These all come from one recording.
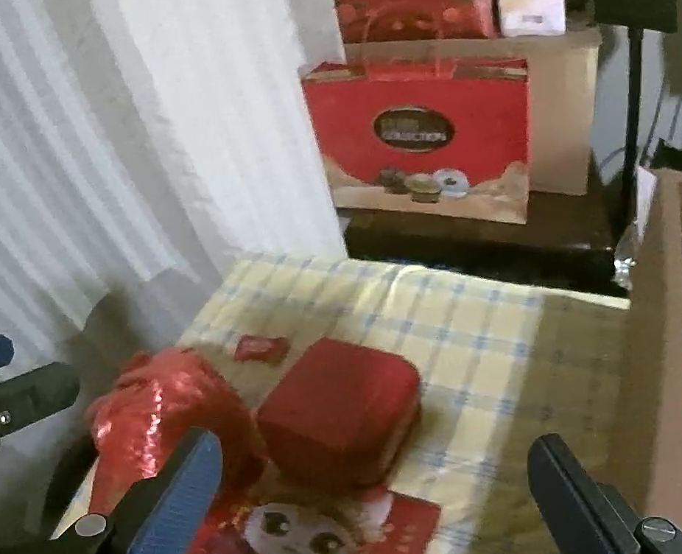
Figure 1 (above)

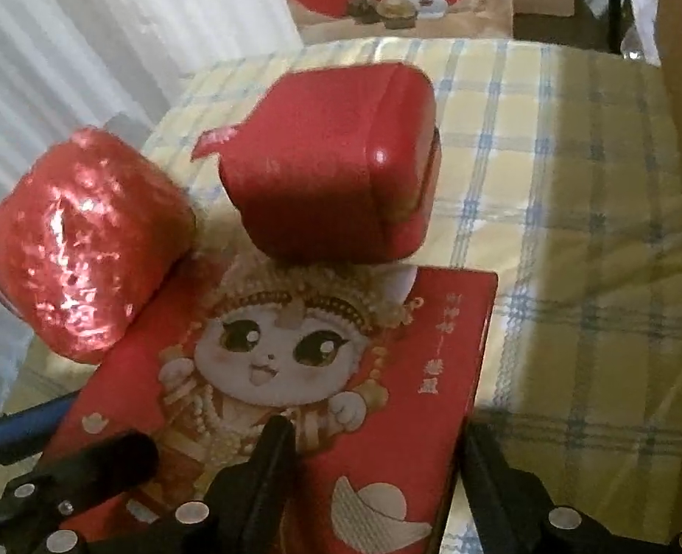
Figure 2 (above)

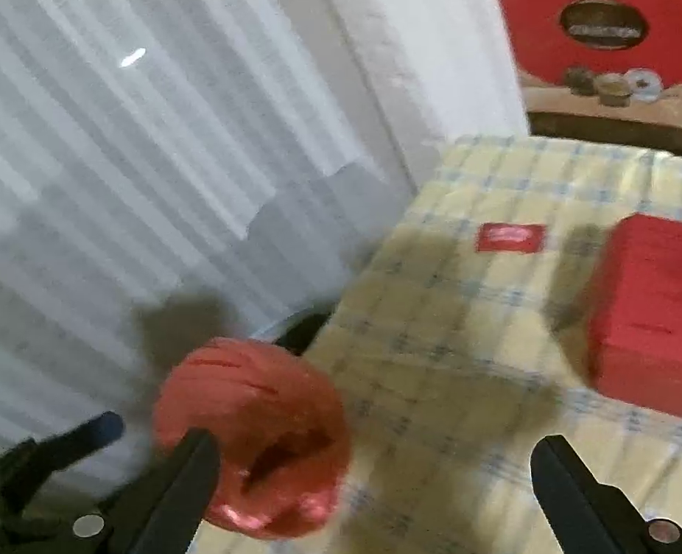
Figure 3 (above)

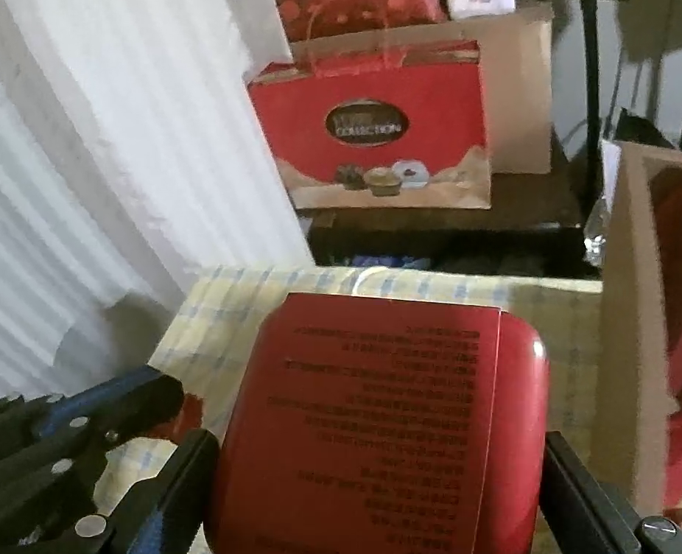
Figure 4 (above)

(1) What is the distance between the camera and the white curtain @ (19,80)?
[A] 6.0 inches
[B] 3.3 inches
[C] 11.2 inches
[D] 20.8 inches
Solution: [C] 11.2 inches
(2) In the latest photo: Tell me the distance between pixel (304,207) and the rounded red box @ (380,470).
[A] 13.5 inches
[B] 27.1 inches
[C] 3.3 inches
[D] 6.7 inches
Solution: [B] 27.1 inches
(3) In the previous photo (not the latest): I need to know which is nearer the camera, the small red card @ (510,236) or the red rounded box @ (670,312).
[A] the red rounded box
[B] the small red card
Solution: [A] the red rounded box
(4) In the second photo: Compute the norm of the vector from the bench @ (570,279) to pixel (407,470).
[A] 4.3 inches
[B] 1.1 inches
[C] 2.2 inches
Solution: [A] 4.3 inches
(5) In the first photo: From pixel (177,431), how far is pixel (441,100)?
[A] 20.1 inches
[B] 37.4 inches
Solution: [A] 20.1 inches
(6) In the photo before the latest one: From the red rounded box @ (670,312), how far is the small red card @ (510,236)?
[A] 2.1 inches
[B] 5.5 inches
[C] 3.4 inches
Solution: [B] 5.5 inches
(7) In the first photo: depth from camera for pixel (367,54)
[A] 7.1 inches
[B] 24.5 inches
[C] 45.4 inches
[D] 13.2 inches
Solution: [B] 24.5 inches
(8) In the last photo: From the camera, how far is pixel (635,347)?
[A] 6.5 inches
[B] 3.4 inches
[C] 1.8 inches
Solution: [A] 6.5 inches
